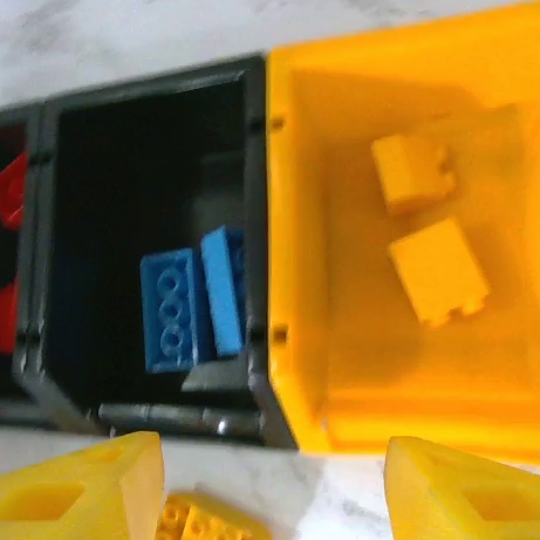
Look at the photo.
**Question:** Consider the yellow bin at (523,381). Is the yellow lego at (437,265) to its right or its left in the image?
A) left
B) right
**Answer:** A) left

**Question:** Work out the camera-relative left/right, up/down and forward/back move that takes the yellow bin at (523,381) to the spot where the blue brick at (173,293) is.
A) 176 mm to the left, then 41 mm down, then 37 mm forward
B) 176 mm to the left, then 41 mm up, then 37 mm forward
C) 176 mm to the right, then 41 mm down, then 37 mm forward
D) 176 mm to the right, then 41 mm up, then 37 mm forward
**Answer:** B) 176 mm to the left, then 41 mm up, then 37 mm forward

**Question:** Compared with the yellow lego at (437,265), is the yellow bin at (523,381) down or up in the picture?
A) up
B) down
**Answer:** B) down

